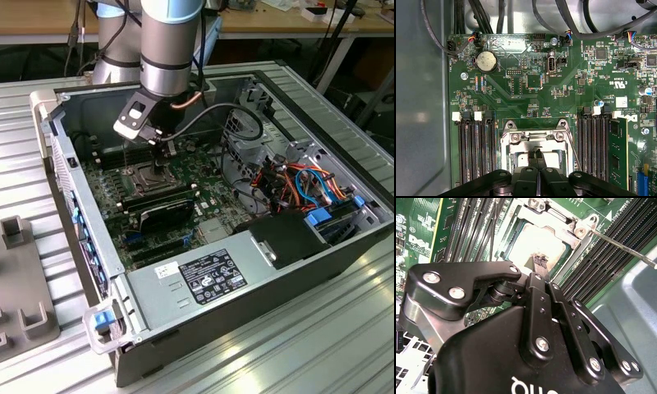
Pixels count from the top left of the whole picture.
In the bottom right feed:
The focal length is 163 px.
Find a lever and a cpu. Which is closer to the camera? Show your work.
Lever: at (624, 248), depth ≈ 9.9 cm
Cpu: at (532, 243), depth ≈ 14.3 cm
Depths: 9.9 < 14.3
Answer: lever
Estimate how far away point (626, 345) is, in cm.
13.2
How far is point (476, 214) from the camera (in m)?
0.136
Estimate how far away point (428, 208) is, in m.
0.138
